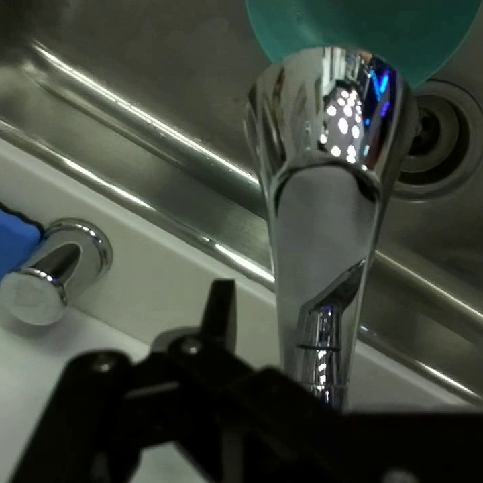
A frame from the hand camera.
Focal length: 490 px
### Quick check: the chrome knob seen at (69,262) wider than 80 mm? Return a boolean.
false

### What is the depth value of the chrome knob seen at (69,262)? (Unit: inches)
Seen from the camera, the chrome knob seen at (69,262) lies at a depth of 13.4 in.

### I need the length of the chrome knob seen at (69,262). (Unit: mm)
The length of the chrome knob seen at (69,262) is about 80 mm.

